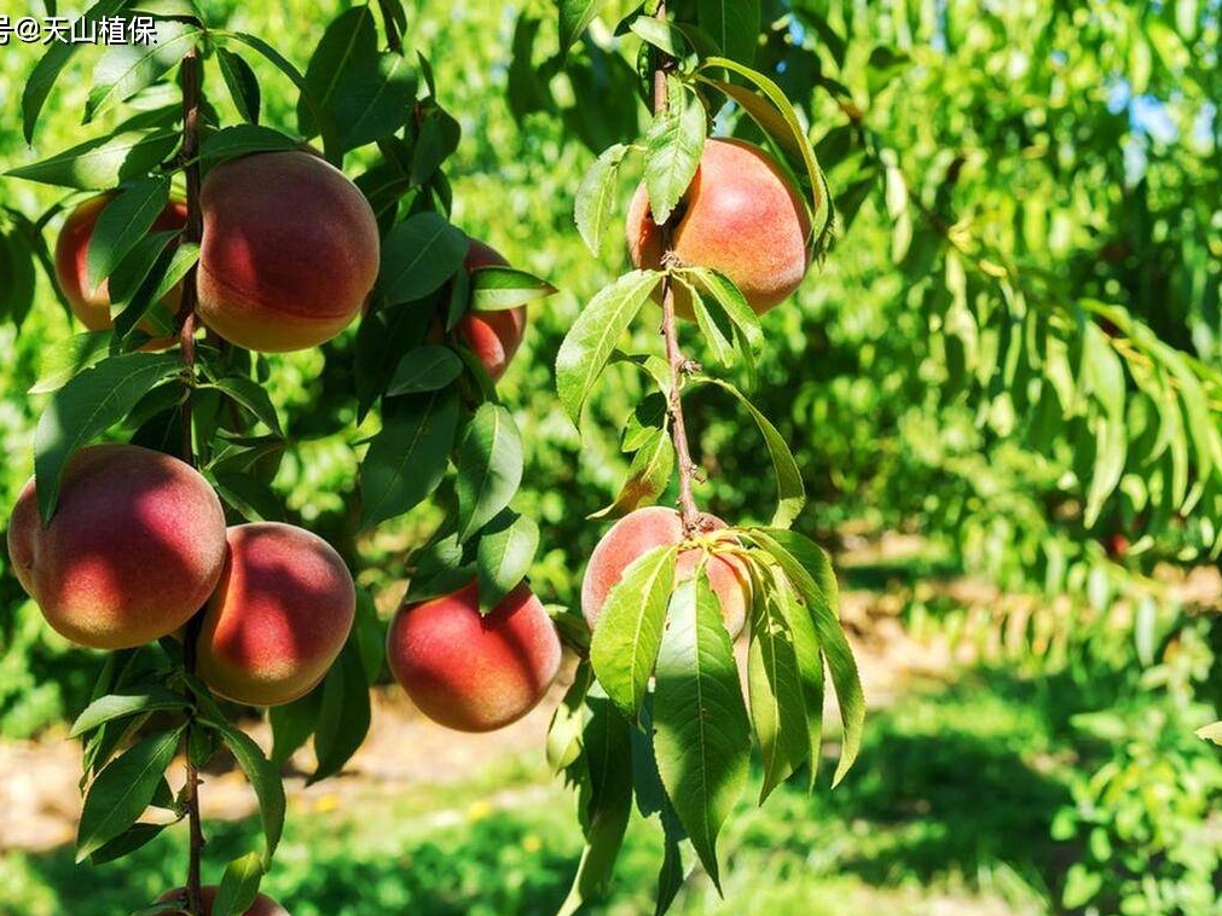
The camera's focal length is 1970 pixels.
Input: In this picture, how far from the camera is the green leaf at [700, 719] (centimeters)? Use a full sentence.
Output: From the viewpoint of this photo, the green leaf at [700, 719] is 68.2 centimeters away.
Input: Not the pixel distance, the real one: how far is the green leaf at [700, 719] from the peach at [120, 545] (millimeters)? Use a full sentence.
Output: Measured in 3D, the distance from the green leaf at [700, 719] to the peach at [120, 545] is 227 millimeters.
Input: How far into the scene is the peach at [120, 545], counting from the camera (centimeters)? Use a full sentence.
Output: The estimated depth of the peach at [120, 545] from the camera is 73.1 centimeters.
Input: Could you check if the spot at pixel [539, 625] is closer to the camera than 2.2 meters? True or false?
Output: True.
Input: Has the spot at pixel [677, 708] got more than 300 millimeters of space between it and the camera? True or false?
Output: True.
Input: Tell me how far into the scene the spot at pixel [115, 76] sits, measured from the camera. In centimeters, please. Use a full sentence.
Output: The z-distance from the camera to the spot at pixel [115, 76] is 79.6 centimeters.
